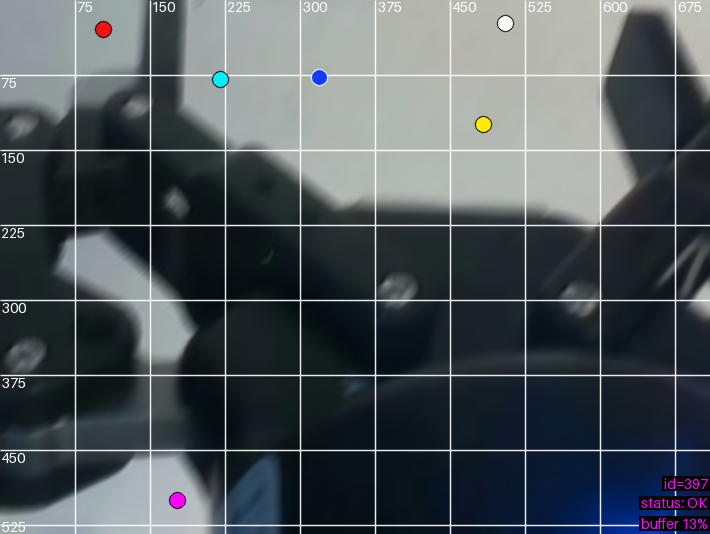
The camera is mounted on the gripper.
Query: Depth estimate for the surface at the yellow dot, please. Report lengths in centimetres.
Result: 48.8 centimetres or so.
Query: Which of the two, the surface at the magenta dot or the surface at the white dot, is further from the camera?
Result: The surface at the magenta dot.
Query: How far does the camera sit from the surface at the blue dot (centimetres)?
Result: Approximately 46.7 centimetres.
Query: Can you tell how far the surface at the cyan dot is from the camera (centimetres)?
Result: Somewhere near 46.3 centimetres.
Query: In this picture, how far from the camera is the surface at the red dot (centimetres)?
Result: Roughly 44.6 centimetres from the viewpoint.
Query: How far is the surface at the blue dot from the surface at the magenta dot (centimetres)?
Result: That's roughly 24.7 centimetres.
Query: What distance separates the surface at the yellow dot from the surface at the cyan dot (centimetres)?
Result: It comes to 10.4 centimetres.
